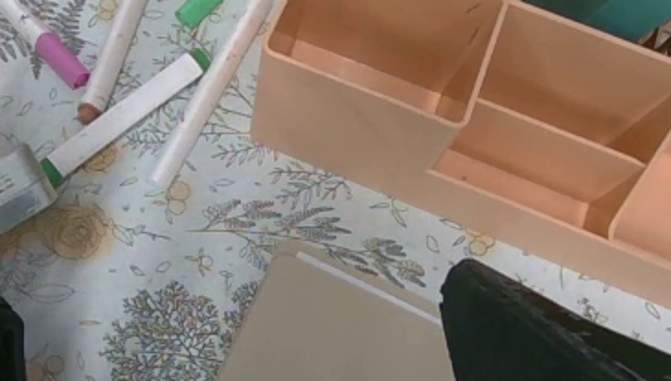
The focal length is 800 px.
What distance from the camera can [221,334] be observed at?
0.355m

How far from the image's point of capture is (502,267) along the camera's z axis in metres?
0.390

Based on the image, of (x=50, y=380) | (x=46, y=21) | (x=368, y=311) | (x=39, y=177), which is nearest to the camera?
(x=39, y=177)

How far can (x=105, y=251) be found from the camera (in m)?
0.360

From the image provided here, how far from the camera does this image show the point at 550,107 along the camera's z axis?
380 millimetres

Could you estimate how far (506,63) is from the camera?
14.20 inches

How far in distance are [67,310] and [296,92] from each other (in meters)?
0.142

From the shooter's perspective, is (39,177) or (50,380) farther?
(50,380)

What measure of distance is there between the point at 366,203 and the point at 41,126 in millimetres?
163

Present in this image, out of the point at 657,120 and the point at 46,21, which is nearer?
the point at 657,120

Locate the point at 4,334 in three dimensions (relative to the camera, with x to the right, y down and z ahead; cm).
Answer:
(-11.3, 4.9, 25.9)

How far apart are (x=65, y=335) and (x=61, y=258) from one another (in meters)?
0.036

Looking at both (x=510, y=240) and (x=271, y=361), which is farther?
(x=510, y=240)

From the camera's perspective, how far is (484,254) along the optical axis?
39.0cm

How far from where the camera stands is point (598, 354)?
0.101 m

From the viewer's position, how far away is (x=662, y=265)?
0.357 meters

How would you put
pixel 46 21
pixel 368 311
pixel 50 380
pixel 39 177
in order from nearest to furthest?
pixel 39 177 < pixel 50 380 < pixel 368 311 < pixel 46 21

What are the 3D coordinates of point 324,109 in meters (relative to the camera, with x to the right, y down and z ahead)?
(-0.006, -0.034, 0.333)

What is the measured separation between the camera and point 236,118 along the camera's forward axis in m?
0.392

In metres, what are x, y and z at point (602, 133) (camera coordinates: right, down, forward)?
(0.120, -0.026, 0.385)

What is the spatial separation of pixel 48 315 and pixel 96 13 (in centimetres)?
15.8

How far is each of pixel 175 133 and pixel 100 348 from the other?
0.107 meters

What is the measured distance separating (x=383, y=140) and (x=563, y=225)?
8.5 cm
